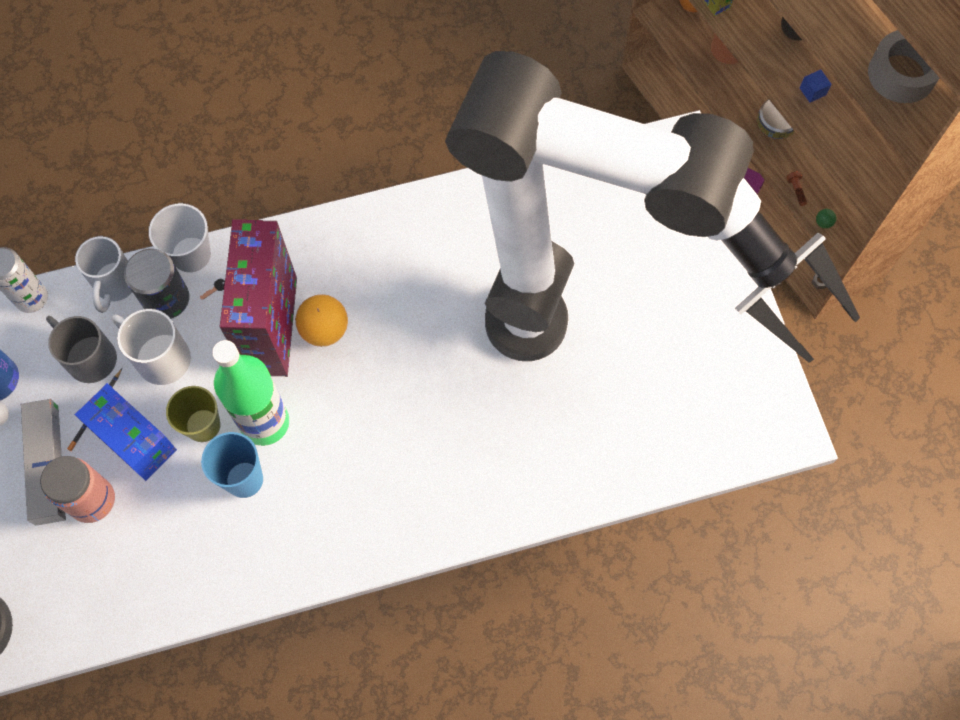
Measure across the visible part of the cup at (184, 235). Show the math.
Real size ~ 10.5 cm
Edges: (159, 211), (209, 259)
Apparent size = sqrt((209 - 159)**2 + (259 - 211)**2) = 69 px
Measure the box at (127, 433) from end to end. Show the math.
Real size ~ 13.8 cm
Edges: (91, 399), (161, 464)
Apparent size = sqrt((161 - 91)**2 + (464 - 399)**2) = 96 px
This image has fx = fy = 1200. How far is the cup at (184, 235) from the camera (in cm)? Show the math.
Depth = focal length * real size / apparent size = 1200 * 10.5 / 69 = 182.6 cm
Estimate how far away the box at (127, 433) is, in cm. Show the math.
Depth = focal length * real size / apparent size = 1200 * 13.8 / 96 = 172.5 cm
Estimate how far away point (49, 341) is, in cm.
176.7
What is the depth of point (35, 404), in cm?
178.2
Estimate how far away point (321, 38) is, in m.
2.830
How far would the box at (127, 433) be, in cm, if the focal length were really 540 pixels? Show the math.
Depth = focal length * real size / apparent size = 540 * 13.8 / 96 = 77.6 cm
